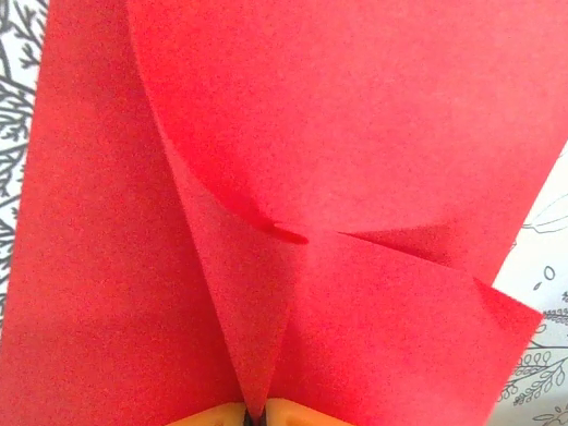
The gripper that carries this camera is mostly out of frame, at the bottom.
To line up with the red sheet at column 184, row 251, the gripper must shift left.
